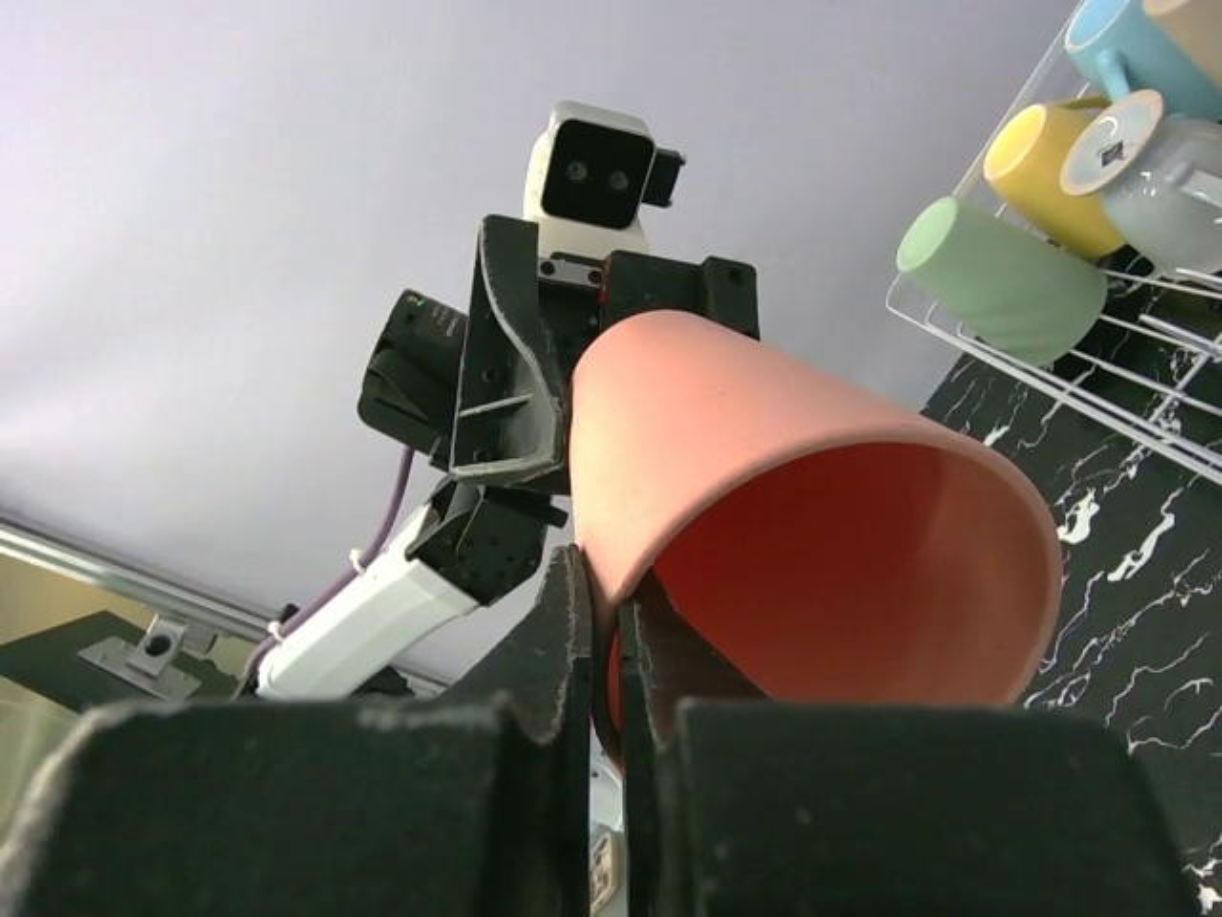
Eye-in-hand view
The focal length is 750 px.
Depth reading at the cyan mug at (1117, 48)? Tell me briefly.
The depth of the cyan mug at (1117, 48) is 48 centimetres.

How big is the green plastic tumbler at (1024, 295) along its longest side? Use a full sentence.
The physical length of the green plastic tumbler at (1024, 295) comes to roughly 15 centimetres.

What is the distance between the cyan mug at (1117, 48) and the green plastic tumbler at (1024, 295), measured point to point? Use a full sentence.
Taking depth into account, the cyan mug at (1117, 48) and the green plastic tumbler at (1024, 295) are 16 centimetres apart.

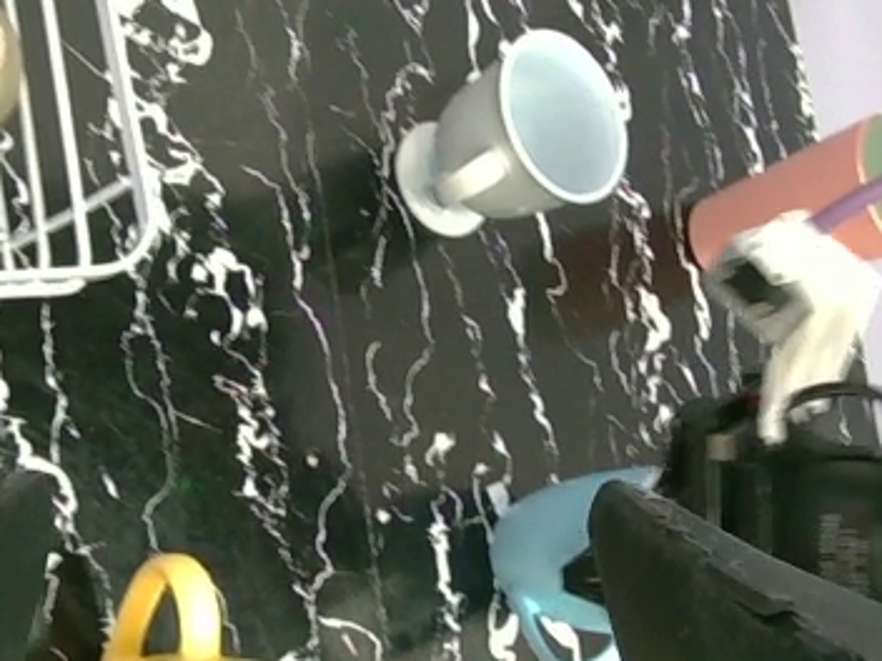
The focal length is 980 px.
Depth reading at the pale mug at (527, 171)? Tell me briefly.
The depth of the pale mug at (527, 171) is 45 centimetres.

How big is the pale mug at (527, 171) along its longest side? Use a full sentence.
The physical length of the pale mug at (527, 171) comes to roughly 12 centimetres.

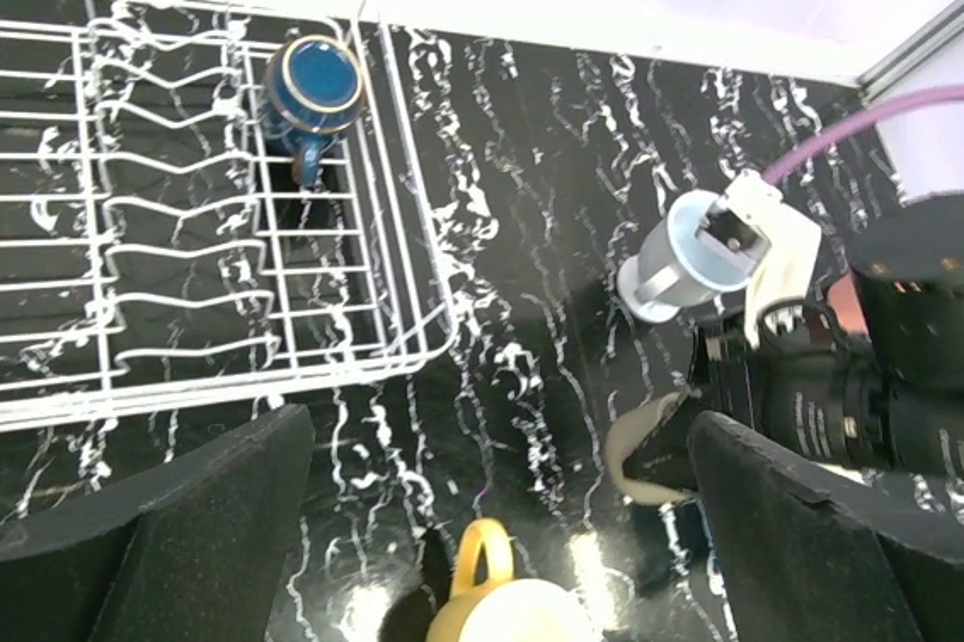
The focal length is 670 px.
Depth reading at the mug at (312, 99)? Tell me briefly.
The depth of the mug at (312, 99) is 42 centimetres.

